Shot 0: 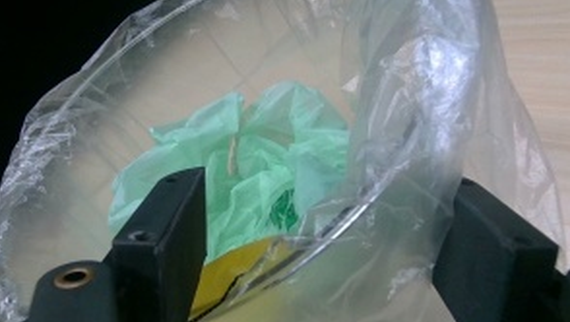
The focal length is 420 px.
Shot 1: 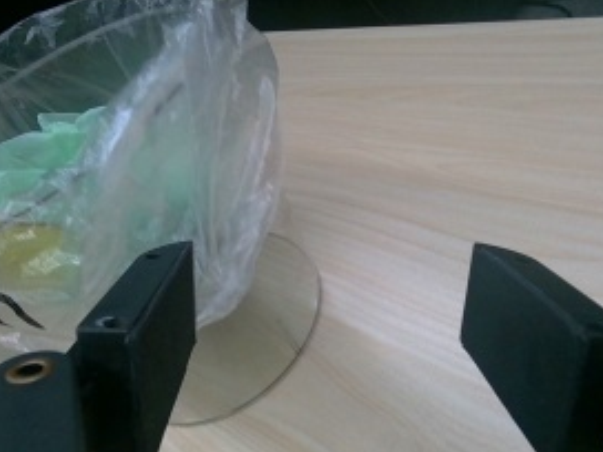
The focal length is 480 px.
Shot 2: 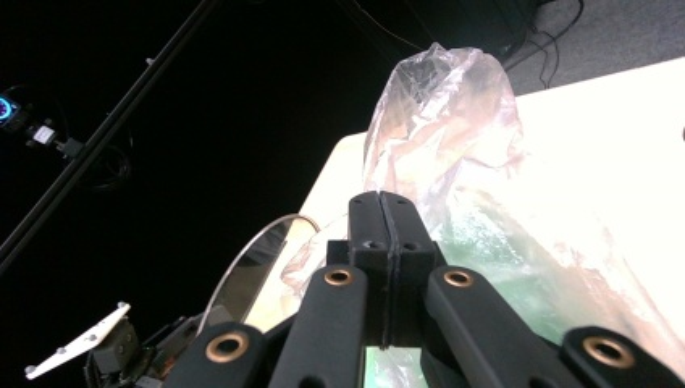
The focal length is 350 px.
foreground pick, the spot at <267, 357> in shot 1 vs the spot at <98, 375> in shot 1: spot at <98, 375> in shot 1
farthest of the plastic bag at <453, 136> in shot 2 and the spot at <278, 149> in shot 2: spot at <278, 149> in shot 2
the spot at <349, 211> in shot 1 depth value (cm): 33
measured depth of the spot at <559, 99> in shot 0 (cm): 27
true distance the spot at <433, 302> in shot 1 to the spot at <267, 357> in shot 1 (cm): 10
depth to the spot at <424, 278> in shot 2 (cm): 8
